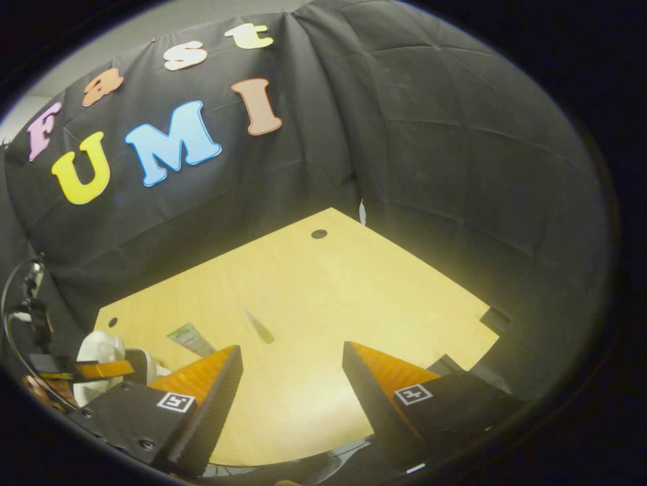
Query: Estimate how far from the lens the spot at <265, 359> is. Roughly is fine. Use a full sentence.
Result: The spot at <265, 359> sits 36 centimeters from the camera.
Query: what is distance of the spot at <206, 144> to the camera
Roughly is fine. Use a full sentence.
Result: The depth of the spot at <206, 144> is 76 centimeters.
Query: Determine whether the spot at <346, 262> is positioned at a distance of less than 80 centimeters from the camera. Write 1 for yes and 0 for no.
Result: 1
Query: camera to the spot at <288, 259> distance pls
Roughly is fine. Use a full sentence.
Result: Relative to the camera, the spot at <288, 259> sits at a depth of 62 centimeters.
Query: Can you tell if the spot at <356, 136> is more than 140 centimeters away from the camera? Write 1 for yes and 0 for no.
Result: 0
Query: depth from camera for the spot at <415, 177>
Roughly is fine. Use a full sentence.
Result: The spot at <415, 177> has a depth from the camera of 72 centimeters.
